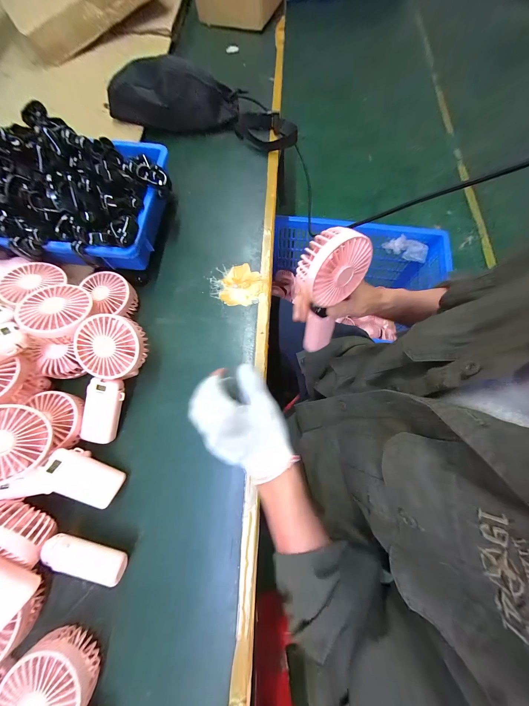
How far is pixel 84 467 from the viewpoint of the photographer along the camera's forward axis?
0.294 meters

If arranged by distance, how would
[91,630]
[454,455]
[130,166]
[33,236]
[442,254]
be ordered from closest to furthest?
[454,455] → [91,630] → [33,236] → [130,166] → [442,254]

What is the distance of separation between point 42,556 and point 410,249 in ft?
4.032

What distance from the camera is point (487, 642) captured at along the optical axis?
0.131 m

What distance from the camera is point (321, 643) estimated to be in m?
0.199

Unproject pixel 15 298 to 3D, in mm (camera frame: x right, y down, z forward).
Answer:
(-372, -81, 336)

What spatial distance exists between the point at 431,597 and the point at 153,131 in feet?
2.892

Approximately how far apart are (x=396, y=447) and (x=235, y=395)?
16.7 cm

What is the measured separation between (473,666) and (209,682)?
0.308 meters

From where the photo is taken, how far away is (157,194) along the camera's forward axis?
40.2 cm

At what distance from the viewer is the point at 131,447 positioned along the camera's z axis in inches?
13.42

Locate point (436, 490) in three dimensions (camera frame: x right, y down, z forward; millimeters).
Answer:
(129, 104, 169)

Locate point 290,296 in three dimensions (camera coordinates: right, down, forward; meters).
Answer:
(0.127, -0.281, 1.108)

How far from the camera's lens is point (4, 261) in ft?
1.250

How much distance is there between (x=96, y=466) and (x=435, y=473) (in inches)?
15.20

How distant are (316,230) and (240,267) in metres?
0.644

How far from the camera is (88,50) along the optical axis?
1.967ft

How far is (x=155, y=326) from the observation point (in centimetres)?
40.2

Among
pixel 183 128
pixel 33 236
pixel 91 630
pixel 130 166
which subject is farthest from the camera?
pixel 183 128

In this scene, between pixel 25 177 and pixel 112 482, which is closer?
pixel 112 482

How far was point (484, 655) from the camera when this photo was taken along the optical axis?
12.9 cm

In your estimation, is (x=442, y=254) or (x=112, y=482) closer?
(x=112, y=482)

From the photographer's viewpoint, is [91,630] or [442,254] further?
[442,254]
